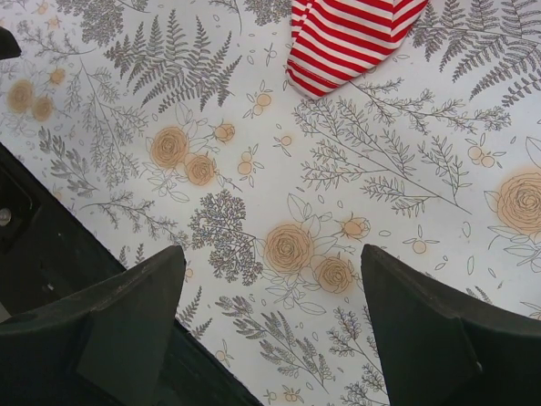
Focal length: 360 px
**Question:** How far off is point (296, 73) from whoever took this picture, in centimeters?
**Answer:** 28.4 centimeters.

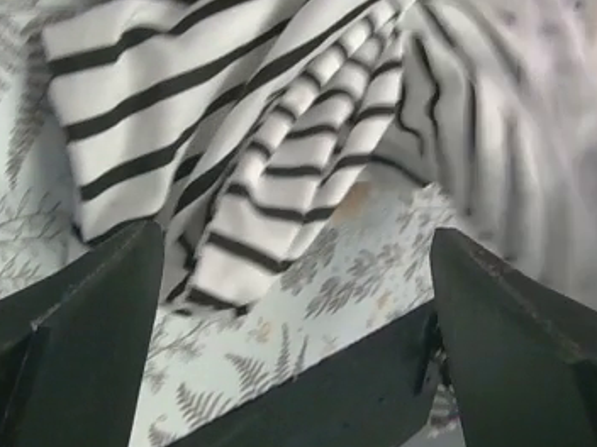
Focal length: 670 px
**Question:** How far off is point (346, 144) from whoever took this picture, in centimeters?
**Answer:** 23.9 centimeters.

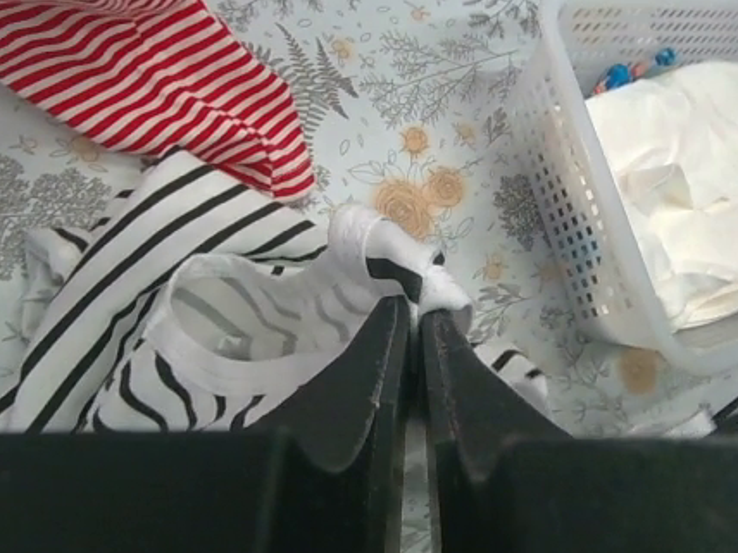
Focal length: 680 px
**Question:** How far off is point (102, 102) from whoever took this picture, in centimeters?
**Answer:** 35.8 centimeters.

